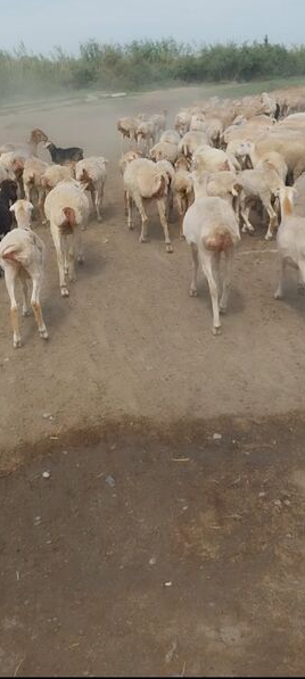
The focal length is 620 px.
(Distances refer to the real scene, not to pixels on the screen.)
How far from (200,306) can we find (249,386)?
2211 mm

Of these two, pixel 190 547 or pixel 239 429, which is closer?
pixel 190 547

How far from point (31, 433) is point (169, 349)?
7.10 feet

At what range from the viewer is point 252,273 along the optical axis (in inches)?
394

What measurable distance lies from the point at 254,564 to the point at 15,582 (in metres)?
1.81

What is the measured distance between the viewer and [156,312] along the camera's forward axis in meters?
8.91

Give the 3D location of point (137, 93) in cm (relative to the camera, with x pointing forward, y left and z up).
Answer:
(3570, 91, 1438)

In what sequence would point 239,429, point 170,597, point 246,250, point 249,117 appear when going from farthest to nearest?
point 249,117, point 246,250, point 239,429, point 170,597

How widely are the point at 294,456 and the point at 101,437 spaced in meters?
1.91

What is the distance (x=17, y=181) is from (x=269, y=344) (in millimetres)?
7758

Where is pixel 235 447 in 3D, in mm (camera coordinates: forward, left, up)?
(6078, -801, -1045)

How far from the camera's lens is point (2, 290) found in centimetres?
986

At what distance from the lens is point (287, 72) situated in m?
40.7

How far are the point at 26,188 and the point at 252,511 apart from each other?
9.19 m

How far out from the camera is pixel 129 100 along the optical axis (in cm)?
3267

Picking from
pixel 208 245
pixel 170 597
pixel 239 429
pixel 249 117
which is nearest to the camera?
pixel 170 597

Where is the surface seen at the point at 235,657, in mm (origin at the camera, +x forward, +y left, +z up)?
(4055, -525, -2016)

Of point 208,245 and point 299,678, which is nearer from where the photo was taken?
point 299,678

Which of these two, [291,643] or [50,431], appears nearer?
[291,643]

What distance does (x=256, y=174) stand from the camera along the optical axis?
11.0 metres

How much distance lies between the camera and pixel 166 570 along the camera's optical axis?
479cm

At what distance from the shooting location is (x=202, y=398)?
270 inches

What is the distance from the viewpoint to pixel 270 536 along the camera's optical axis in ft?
16.4
